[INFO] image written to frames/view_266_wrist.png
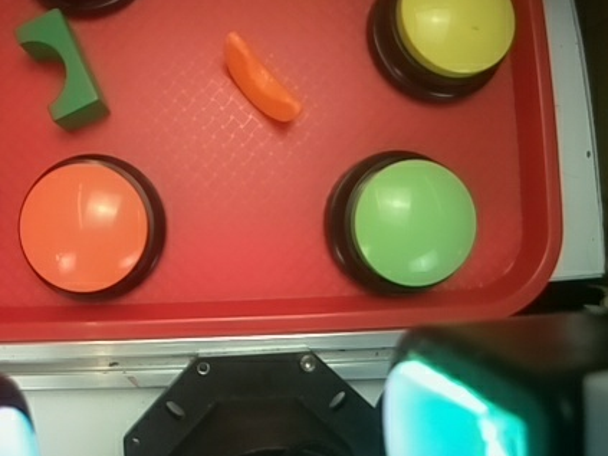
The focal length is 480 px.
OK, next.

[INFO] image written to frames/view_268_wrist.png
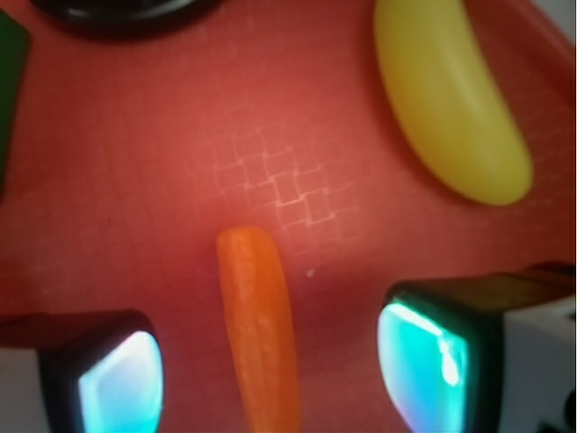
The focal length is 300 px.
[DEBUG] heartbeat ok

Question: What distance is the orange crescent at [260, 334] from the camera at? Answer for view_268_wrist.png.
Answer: Approximately 8.3 cm.

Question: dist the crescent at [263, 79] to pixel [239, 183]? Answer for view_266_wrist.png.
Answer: Approximately 6.4 cm.

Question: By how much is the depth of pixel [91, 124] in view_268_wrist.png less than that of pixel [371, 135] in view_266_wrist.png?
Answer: 21.1 cm.

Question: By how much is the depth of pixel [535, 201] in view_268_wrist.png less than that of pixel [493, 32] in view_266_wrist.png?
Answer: 17.8 cm.

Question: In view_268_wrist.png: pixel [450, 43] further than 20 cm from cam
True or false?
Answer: False.

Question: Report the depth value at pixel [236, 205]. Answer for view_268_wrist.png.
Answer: Approximately 10.4 cm.

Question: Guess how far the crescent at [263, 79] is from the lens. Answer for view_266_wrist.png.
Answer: Approximately 28.5 cm.

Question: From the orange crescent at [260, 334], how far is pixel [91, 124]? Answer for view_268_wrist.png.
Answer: Approximately 9.0 cm.

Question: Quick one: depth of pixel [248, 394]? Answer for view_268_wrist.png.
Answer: Approximately 8.4 cm.

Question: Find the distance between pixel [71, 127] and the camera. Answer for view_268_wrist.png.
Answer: Approximately 9.9 cm.

